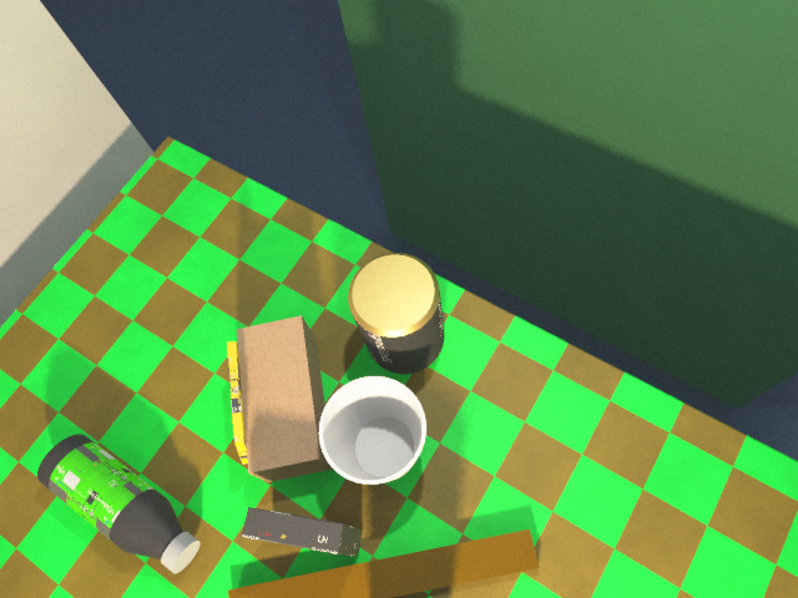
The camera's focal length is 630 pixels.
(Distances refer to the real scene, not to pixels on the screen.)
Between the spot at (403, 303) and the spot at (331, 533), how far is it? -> 0.179 m
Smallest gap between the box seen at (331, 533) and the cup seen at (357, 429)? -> 0.030 m
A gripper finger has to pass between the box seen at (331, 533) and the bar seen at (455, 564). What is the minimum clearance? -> 0.006 m
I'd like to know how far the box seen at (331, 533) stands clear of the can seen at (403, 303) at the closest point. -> 0.140 m
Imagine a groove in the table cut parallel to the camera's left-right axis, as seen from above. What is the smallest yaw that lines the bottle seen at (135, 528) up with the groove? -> 33°
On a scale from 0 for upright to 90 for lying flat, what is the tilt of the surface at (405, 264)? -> 89°
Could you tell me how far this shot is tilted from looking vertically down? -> 24°
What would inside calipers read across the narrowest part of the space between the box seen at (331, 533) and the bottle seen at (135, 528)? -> 0.059 m
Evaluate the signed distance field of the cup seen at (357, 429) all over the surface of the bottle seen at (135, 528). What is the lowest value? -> 0.136 m
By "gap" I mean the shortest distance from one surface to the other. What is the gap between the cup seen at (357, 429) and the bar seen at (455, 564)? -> 0.059 m
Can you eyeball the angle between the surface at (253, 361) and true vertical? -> 90°
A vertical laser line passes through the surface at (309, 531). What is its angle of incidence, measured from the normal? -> 0°
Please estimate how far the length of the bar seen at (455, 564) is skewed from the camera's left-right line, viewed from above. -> 10°
